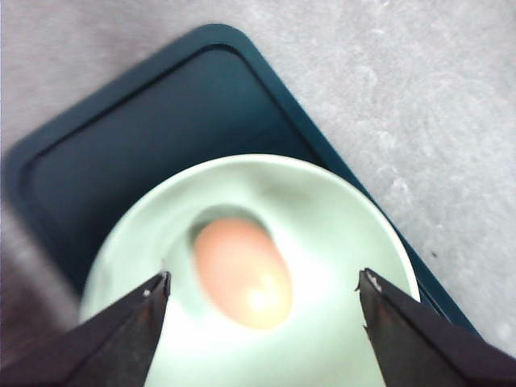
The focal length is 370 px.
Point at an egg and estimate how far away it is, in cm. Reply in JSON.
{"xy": [243, 272], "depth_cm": 18.0}
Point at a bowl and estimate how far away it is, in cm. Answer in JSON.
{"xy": [328, 233], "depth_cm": 19.0}
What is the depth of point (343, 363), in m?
0.184
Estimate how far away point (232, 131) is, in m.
0.219
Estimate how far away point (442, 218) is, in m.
0.226
